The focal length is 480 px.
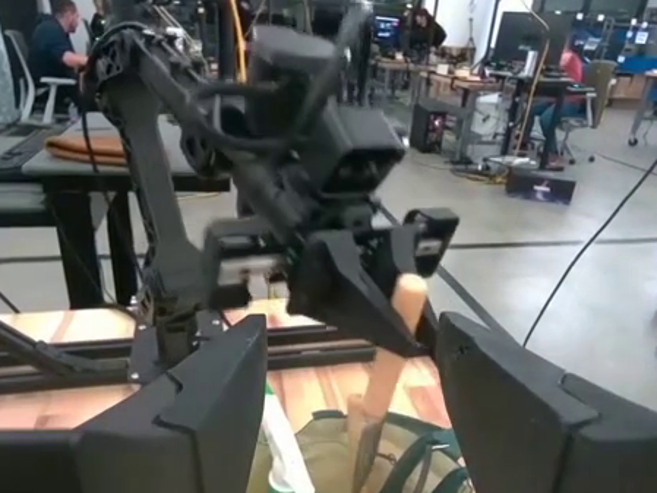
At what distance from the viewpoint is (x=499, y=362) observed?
0.264ft

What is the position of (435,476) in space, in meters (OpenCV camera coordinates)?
(0.083, 0.179, 0.369)

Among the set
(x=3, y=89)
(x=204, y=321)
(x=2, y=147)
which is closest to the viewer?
(x=204, y=321)

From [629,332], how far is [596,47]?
4.748 metres

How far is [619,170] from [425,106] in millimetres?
2284

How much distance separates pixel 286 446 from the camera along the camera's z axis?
0.340 meters

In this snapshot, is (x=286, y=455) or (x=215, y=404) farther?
(x=286, y=455)

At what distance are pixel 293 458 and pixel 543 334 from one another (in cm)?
232.7

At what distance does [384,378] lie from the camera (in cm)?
29.5

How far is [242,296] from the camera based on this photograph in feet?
0.921

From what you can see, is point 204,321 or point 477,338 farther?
point 204,321

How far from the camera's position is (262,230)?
10.84 inches

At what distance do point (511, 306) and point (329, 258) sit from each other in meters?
2.556

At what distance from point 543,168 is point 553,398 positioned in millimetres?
5193

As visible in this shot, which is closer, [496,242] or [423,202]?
[496,242]

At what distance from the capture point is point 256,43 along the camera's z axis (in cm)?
31.2

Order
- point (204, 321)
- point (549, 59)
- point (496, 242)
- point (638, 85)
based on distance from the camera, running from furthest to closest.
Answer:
1. point (638, 85)
2. point (549, 59)
3. point (496, 242)
4. point (204, 321)

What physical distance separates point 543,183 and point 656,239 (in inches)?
39.17

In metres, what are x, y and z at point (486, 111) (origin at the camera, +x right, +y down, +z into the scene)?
(1.779, -1.520, 5.419)

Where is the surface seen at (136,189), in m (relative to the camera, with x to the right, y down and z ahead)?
(-0.234, -0.070, 0.569)

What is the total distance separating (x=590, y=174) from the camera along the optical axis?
5197mm

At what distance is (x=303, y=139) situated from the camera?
0.314 metres

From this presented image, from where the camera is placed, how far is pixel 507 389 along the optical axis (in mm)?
77
